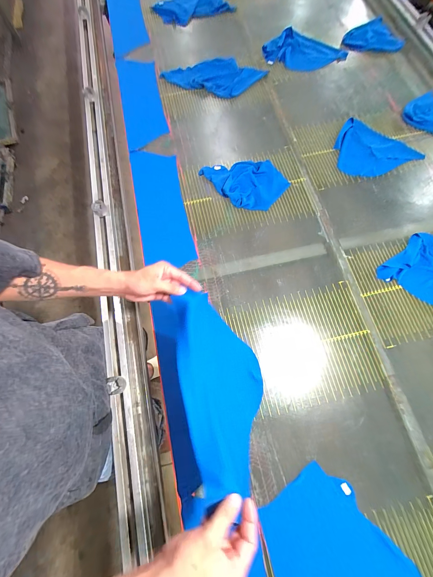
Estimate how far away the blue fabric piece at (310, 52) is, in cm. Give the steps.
Opposite edges: (262, 48), (347, 55)
Real span ~ 36.7 cm
Span in pixels = sqrt((347 - 262)**2 + (55 - 48)**2) = 85 px
Focal length ~ 250 px
Depth = focal length * real span / span in pixels = 250 * 36.7 / 85 = 107.9 cm
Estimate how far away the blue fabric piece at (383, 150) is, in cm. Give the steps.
Opposite edges: (347, 119), (424, 159)
Real span ~ 29.2 cm
Span in pixels = sqrt((424 - 347)**2 + (159 - 119)**2) = 87 px
Depth = focal length * real span / span in pixels = 250 * 29.2 / 87 = 83.9 cm
